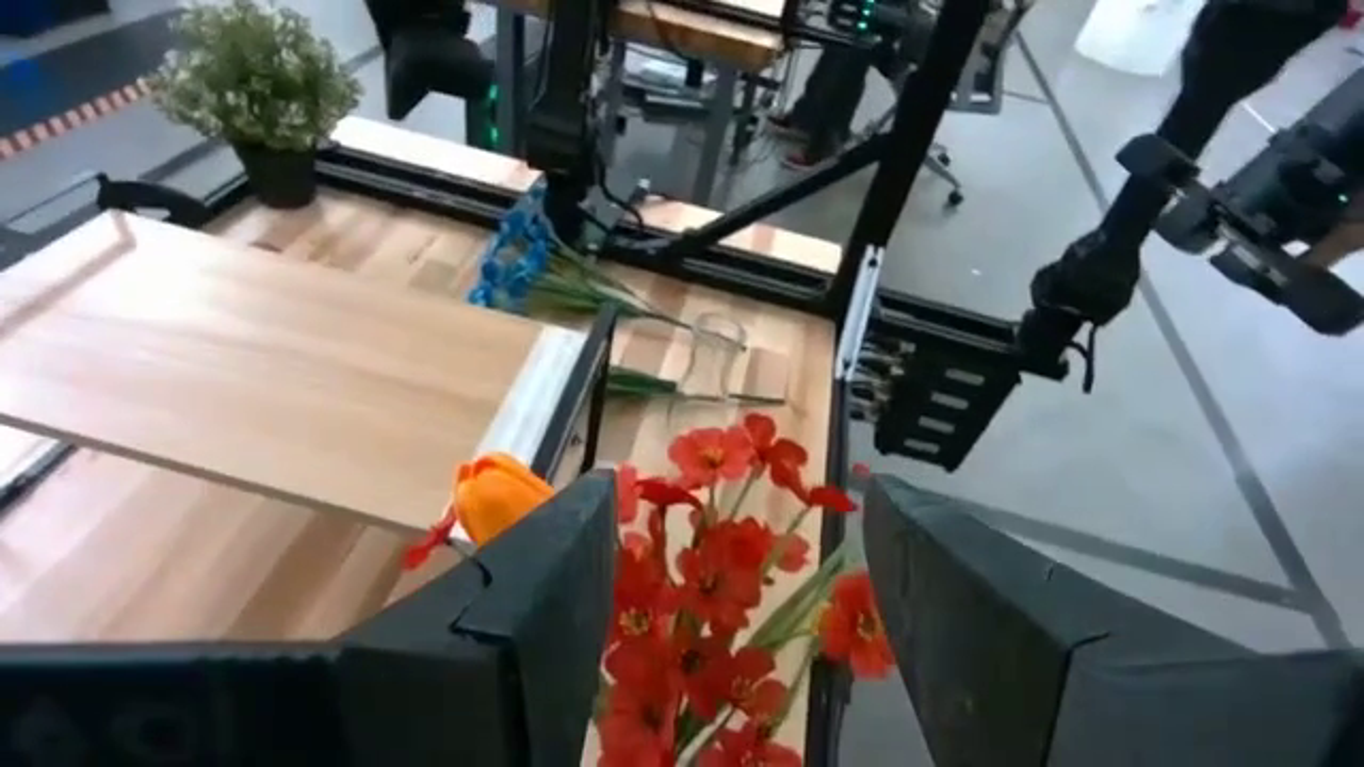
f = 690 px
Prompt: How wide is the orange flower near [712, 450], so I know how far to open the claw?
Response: 30 mm

